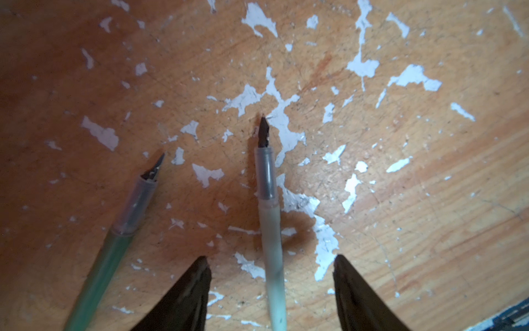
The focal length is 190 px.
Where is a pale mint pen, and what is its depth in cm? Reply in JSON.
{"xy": [272, 229], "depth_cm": 10.1}
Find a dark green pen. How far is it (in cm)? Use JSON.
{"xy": [115, 243], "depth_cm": 9.4}
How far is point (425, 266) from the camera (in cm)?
12.5
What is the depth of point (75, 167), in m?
0.095
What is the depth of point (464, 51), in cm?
10.3
